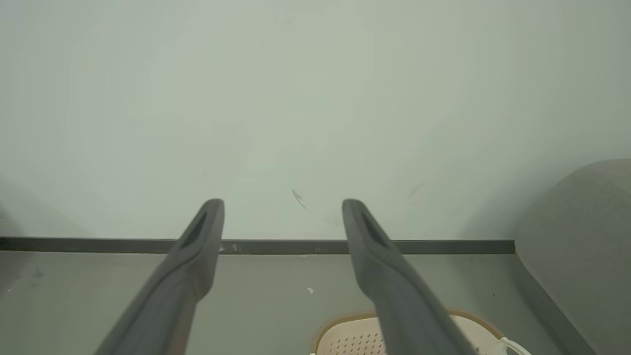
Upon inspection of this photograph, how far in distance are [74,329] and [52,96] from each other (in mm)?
461

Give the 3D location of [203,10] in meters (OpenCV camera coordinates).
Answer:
(-0.177, -0.266, 0.460)

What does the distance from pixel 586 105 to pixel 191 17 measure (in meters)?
0.738

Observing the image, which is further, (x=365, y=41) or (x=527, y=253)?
(x=527, y=253)

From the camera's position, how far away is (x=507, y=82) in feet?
1.830

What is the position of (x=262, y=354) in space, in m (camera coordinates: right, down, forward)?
(-0.098, 0.331, 0.534)

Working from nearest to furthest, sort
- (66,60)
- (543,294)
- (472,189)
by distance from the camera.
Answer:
(66,60)
(543,294)
(472,189)

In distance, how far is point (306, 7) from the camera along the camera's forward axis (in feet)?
1.543

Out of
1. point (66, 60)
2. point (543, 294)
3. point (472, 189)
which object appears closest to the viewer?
point (66, 60)

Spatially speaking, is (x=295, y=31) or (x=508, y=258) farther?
(x=508, y=258)

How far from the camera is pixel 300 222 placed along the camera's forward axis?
0.710 m

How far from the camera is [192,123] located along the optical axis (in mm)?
558

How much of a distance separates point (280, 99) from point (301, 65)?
71 mm

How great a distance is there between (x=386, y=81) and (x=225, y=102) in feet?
0.965

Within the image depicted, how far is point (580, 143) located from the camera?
2.092 ft

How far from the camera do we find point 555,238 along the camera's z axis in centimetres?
55.9

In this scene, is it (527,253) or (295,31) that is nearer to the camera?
(295,31)

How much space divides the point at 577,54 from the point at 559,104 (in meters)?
0.092

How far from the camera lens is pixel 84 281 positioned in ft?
2.073

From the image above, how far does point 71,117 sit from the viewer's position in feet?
1.741

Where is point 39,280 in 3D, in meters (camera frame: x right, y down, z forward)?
(-0.653, 0.243, 0.620)

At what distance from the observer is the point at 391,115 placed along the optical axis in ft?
1.901

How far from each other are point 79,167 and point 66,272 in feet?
0.903
